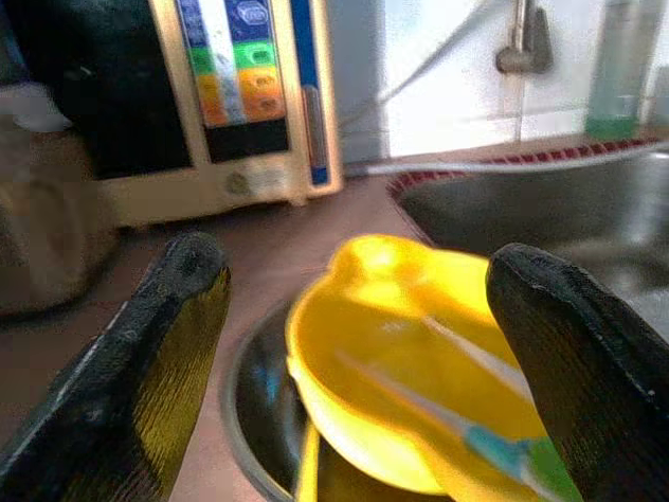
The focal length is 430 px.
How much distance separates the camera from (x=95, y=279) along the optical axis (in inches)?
12.65

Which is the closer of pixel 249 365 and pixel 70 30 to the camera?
pixel 249 365

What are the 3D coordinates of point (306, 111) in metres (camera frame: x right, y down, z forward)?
(-0.024, -0.117, 0.359)

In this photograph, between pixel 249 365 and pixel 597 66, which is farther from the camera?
pixel 597 66

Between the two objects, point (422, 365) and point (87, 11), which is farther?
point (87, 11)

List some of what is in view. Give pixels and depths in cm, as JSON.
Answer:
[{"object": "green-tipped straw-like stick", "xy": [463, 424], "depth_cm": 12.2}]

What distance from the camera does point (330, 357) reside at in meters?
0.179

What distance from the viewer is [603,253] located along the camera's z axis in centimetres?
55.8

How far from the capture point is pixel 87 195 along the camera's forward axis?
0.311 metres

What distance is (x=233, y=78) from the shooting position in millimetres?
334

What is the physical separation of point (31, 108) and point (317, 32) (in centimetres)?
20.7

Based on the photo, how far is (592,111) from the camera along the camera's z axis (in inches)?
21.80

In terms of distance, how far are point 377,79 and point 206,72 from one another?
0.247 metres

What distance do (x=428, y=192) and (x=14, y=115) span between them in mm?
384

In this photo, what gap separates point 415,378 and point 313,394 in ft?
0.211

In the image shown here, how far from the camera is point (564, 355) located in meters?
0.072

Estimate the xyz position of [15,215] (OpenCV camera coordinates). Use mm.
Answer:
(-188, -21, 251)

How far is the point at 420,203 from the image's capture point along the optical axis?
496 millimetres
